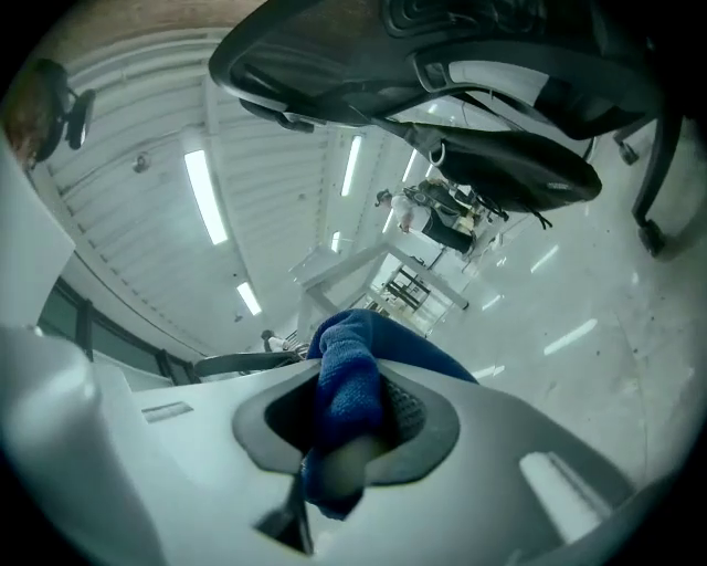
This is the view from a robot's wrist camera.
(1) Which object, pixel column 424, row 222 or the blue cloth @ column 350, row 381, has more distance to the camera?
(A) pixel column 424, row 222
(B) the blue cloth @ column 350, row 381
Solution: A
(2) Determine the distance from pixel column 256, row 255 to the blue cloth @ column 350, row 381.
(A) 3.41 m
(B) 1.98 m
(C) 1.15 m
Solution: A
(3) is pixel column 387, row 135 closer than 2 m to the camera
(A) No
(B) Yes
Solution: A
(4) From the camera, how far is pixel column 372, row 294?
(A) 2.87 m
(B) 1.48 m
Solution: B
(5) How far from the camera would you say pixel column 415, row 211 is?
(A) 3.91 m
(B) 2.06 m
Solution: B
